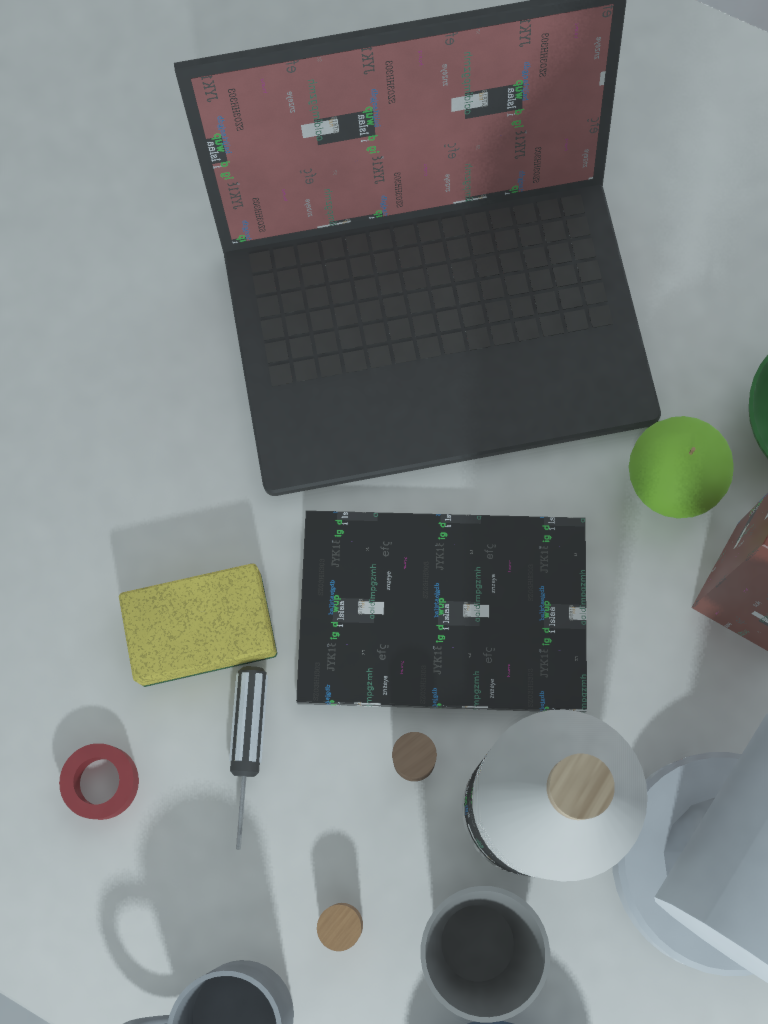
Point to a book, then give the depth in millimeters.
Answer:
[443, 611], 922 millimeters

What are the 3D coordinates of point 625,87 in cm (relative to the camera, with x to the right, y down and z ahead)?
(19.6, -34.4, 104.3)

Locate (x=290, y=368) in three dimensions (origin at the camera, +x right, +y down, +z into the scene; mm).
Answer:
(-71, -109, 973)

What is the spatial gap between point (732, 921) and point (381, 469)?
16.81 inches

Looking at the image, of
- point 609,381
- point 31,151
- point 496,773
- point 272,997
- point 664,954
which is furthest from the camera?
point 31,151

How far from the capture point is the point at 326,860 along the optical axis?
2.926 feet

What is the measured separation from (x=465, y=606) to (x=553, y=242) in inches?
11.61

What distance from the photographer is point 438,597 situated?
3.034 feet

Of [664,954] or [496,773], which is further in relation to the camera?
[664,954]

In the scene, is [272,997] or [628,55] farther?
[628,55]

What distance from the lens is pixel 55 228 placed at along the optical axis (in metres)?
1.021

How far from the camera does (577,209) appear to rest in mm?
1002

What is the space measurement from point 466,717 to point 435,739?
0.089 feet

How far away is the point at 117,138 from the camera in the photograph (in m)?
1.041

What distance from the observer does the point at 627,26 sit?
105.8cm

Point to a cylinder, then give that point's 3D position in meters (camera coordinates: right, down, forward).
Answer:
(414, 756), at (0.020, 0.163, 0.857)

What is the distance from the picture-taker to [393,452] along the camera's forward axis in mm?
955

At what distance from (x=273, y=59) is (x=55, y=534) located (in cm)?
37.5

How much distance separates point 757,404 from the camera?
950mm
